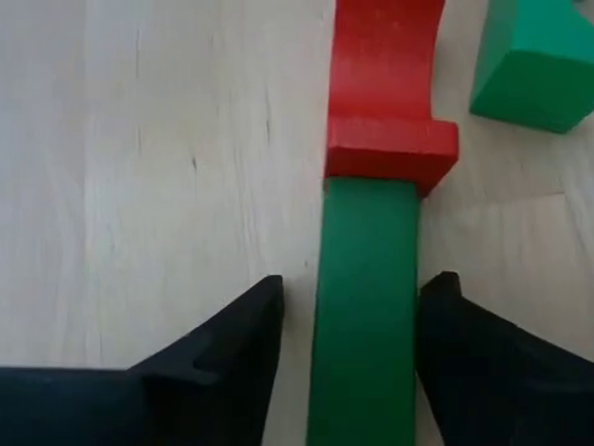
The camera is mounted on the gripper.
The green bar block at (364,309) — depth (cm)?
8.6 centimetres
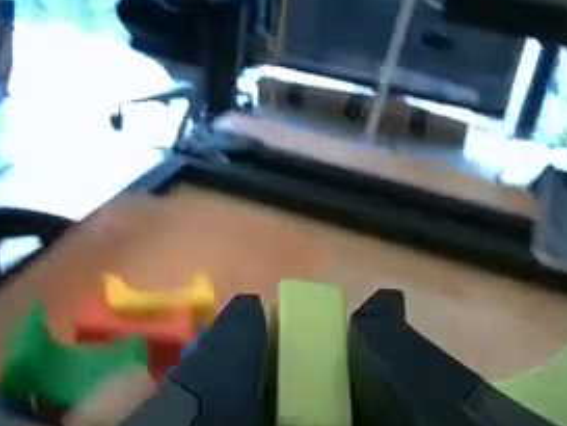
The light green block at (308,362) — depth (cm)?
8.9 centimetres
